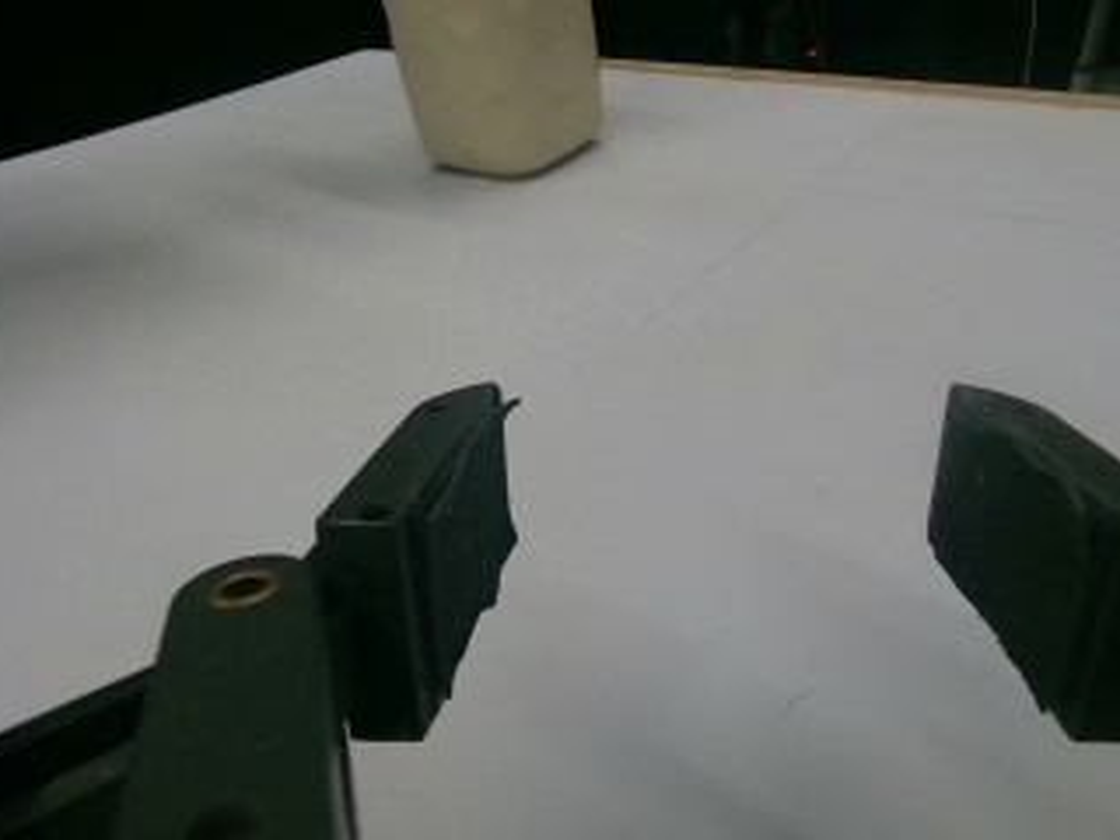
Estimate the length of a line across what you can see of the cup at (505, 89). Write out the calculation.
Actual span: about 9.5 cm
Edge pixels: (407, 89), (600, 89)
Span in the image = 600 - 407 = 193 px
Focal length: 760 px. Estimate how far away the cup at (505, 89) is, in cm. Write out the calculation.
Depth = focal length * actual span / span in the image = 760 * 9.5 / 193 = 37.4 cm
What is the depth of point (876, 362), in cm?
22.9
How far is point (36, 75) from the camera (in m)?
0.708
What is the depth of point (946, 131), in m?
0.382
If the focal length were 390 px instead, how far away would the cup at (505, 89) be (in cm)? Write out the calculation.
Depth = focal length * actual span / span in the image = 390 * 9.5 / 193 = 19.2 cm
